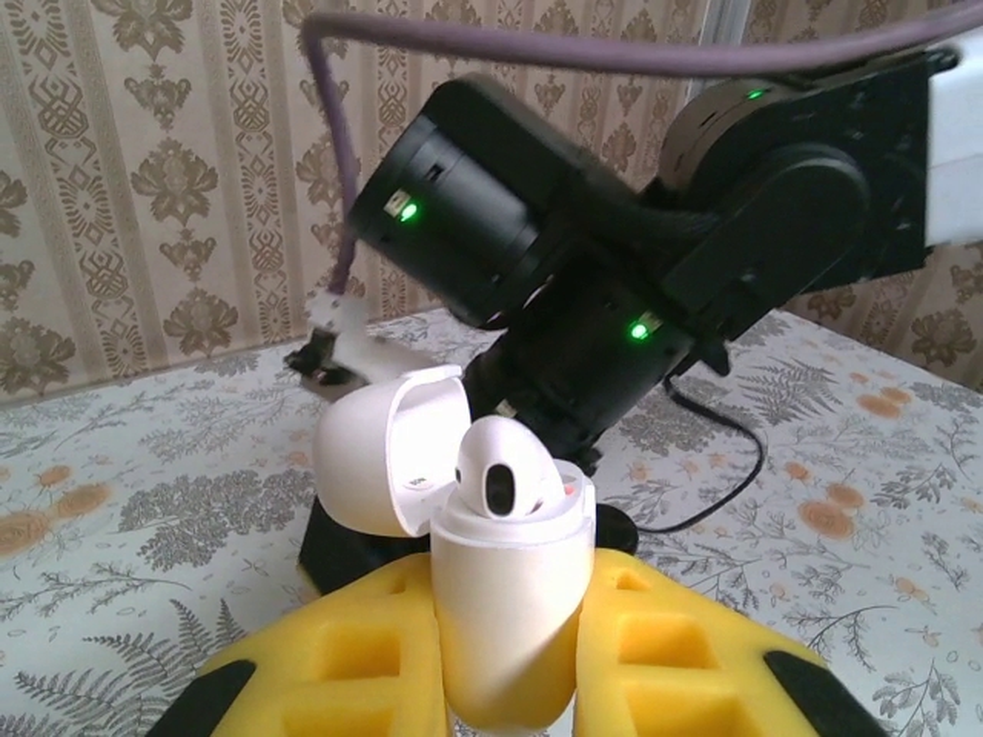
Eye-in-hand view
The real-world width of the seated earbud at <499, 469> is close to 0.5 inches.
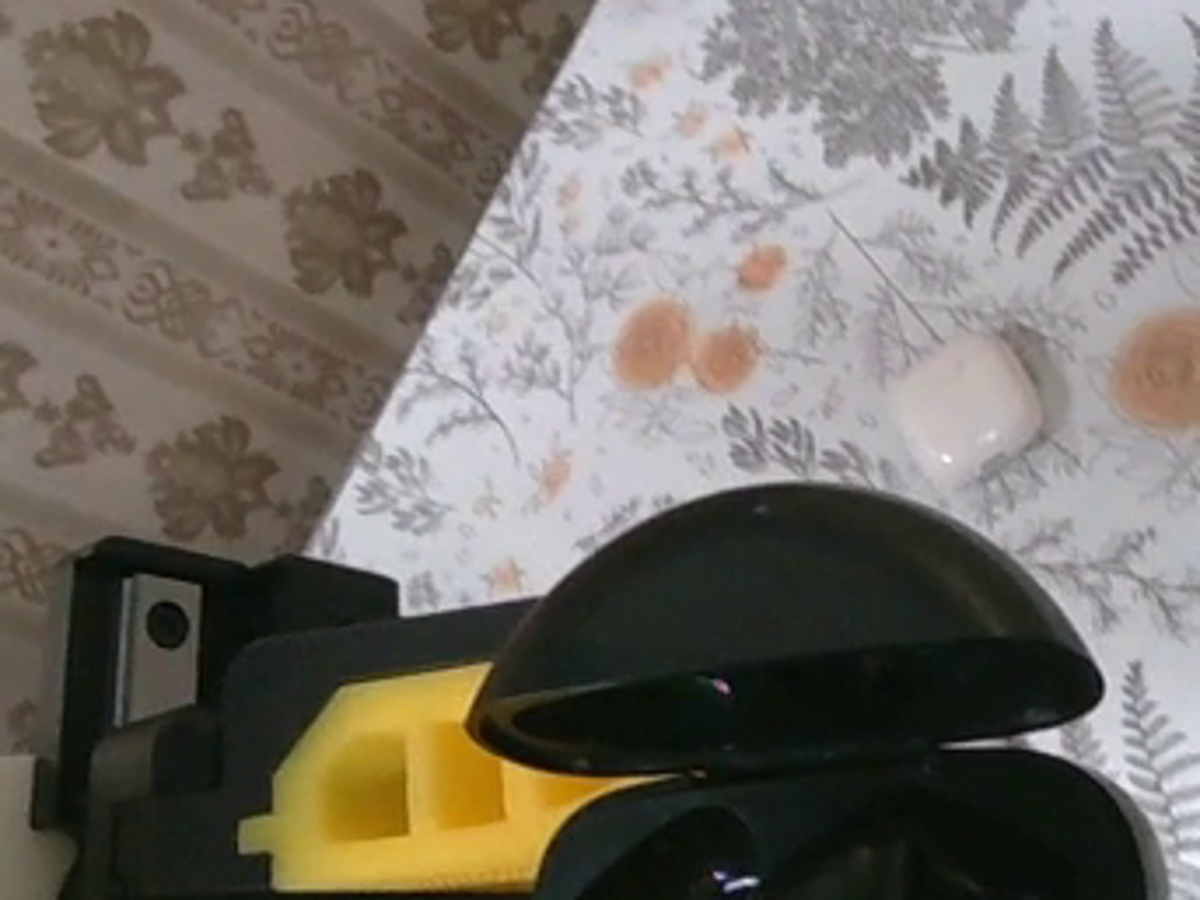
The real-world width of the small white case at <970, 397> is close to 1.8 inches.
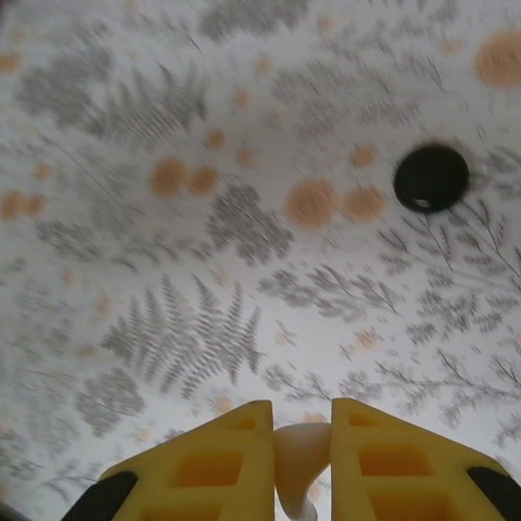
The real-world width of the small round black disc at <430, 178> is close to 1.9 inches.
